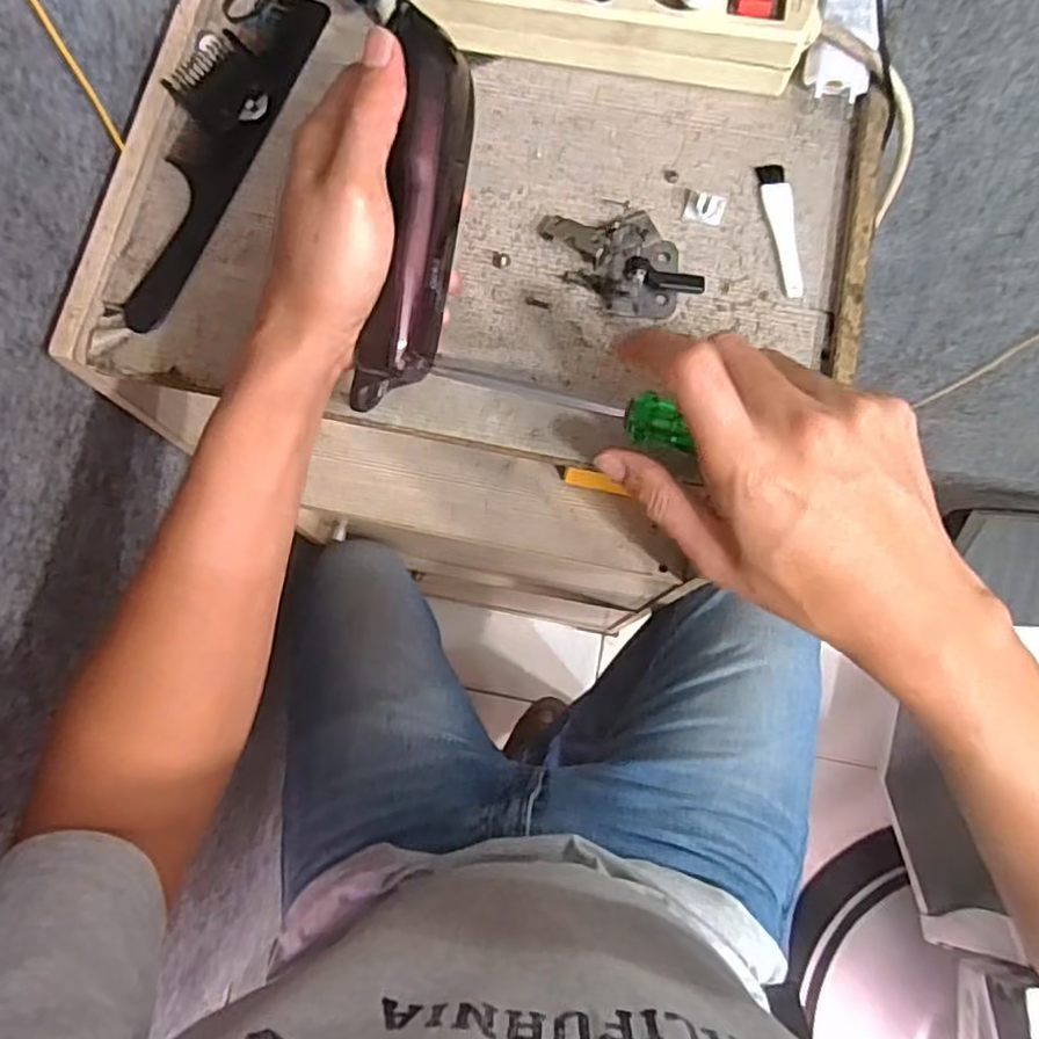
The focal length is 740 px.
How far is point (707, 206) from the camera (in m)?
0.398
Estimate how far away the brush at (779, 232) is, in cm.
39.6
